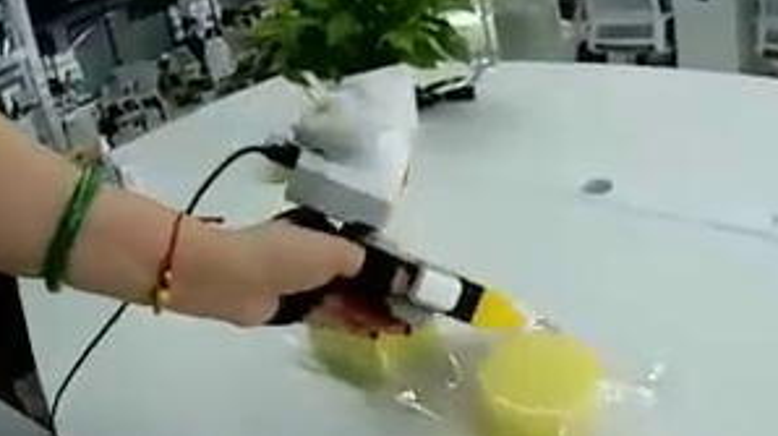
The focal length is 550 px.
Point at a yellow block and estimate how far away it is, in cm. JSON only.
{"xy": [533, 385], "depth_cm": 32.2}
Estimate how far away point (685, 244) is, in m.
0.486
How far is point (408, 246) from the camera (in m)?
0.586
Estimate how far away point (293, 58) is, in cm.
86.8
